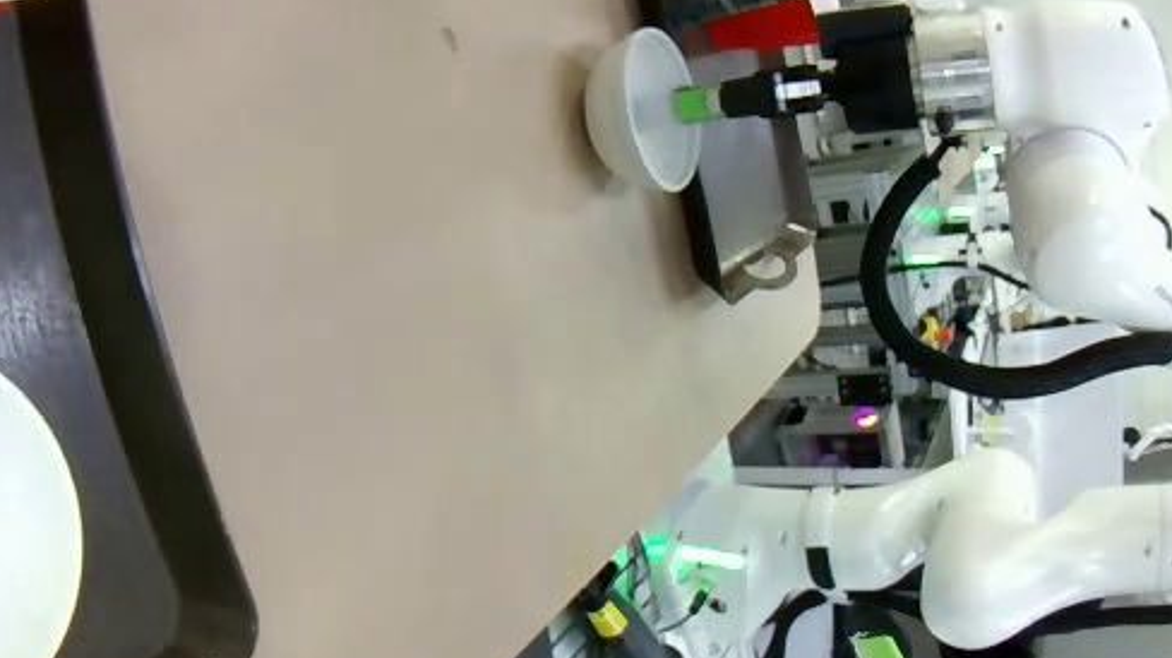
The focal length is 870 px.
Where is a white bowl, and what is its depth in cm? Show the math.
Pixel: (644, 99)
Edges: (627, 37), (655, 188)
Size in the image = √((655 - 627)² + (188 - 37)²) = 154 px
True size ≈ 10.6 cm
Depth = focal length · true size / size in the image = 870 · 10.6 / 154 = 59.9 cm
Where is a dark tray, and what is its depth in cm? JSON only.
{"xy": [750, 217], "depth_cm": 82.4}
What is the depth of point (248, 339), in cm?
35.7
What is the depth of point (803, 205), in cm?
92.0
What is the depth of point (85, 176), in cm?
27.6
